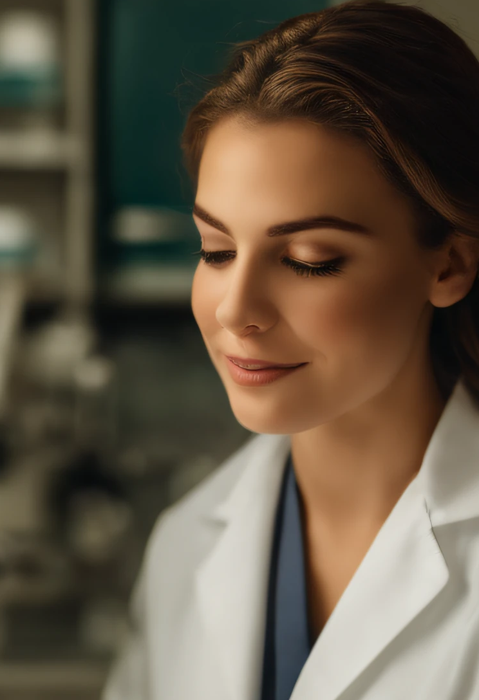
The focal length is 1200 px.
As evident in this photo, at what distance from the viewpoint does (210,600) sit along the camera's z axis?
1072 mm

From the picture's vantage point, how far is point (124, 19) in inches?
94.6

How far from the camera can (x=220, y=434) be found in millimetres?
2492

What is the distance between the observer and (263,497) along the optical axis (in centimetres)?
111

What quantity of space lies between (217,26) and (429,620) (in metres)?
1.69

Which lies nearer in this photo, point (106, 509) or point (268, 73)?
point (268, 73)

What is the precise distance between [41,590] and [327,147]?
5.31ft

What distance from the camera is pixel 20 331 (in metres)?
2.54

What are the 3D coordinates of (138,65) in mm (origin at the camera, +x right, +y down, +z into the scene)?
(-201, -563, 2402)

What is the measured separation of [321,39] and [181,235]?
5.05 ft

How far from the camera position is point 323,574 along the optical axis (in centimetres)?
106

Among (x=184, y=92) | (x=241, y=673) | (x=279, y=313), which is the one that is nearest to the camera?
(x=279, y=313)

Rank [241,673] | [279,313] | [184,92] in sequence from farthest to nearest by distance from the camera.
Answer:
[184,92] > [241,673] > [279,313]

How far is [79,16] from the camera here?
7.91ft

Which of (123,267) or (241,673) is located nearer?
(241,673)

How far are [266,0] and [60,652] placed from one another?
1.32 metres

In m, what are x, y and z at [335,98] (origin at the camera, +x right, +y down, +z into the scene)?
(0.07, -0.18, 0.86)

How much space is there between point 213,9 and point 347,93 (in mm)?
1609

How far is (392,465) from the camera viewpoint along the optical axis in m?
1.02

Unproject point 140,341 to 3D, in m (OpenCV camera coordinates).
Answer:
(-0.22, -0.02, 2.64)

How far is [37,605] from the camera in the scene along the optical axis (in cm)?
231

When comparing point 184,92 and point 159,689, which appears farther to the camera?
point 184,92

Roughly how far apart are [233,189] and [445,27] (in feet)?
0.73
